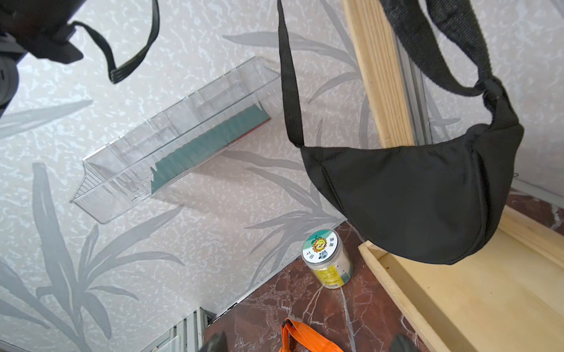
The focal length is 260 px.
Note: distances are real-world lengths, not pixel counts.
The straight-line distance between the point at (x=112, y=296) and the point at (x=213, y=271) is 21.1 cm.
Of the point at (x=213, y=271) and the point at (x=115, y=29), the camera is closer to the point at (x=115, y=29).
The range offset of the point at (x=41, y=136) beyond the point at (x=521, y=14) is 10.0 cm.
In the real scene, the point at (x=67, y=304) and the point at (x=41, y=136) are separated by 33.3 cm, point to point.
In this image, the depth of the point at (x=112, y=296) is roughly 59.2 cm.
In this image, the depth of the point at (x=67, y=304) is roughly 56.9 cm.
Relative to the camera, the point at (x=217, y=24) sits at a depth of 47.8 cm.
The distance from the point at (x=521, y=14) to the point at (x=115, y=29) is 60.7 cm.
